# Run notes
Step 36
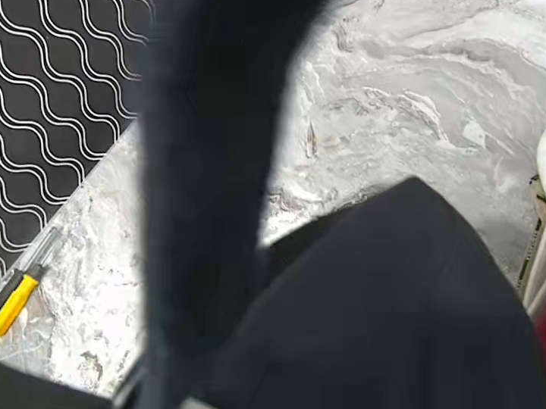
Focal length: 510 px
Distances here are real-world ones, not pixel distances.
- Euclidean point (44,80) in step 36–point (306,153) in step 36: 0.384 m
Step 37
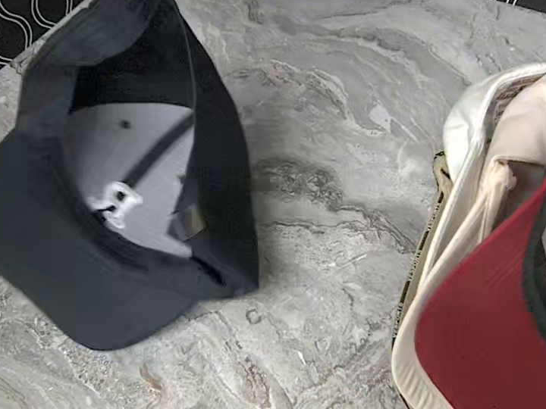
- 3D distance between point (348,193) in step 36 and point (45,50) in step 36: 0.462 m
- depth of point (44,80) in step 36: 0.727 m
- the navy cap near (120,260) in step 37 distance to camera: 0.373 m
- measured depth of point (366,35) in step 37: 0.602 m
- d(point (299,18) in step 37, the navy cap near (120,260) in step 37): 0.395 m
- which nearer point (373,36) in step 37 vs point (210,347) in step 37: point (210,347) in step 37
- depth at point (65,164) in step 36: 0.782 m
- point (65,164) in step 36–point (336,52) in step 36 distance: 0.424 m
